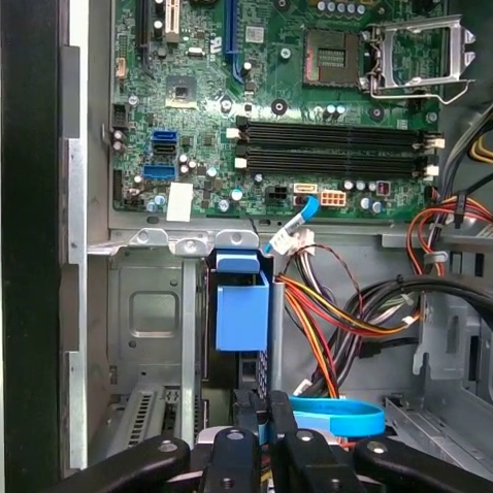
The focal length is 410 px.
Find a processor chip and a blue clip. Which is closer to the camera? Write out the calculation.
Processor chip: pixel (330, 50), depth ≈ 29.7 cm
Blue clip: pixel (346, 418), depth ≈ 15.7 cm
Compare the depths: 15.7 < 29.7
Answer: blue clip
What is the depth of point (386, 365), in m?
0.33
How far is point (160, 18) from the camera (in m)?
0.28
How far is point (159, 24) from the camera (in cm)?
27.4
